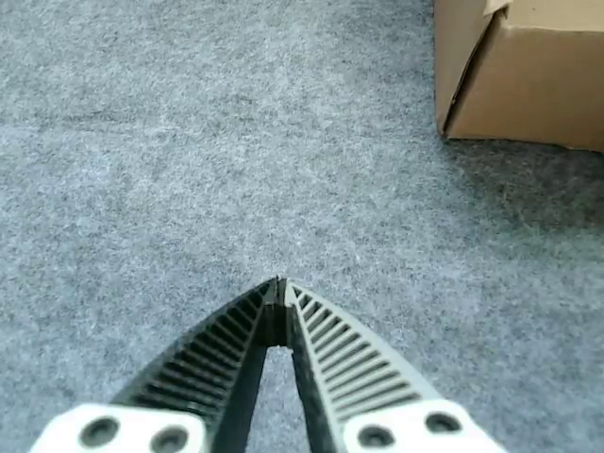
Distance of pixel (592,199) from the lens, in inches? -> Approx. 6.4 in
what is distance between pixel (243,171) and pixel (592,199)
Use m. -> Approx. 0.137 m
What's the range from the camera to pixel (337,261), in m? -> Approx. 0.160 m
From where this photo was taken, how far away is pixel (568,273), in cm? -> Approx. 15.4 cm
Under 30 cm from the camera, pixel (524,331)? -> Yes
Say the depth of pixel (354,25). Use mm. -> Approx. 201 mm
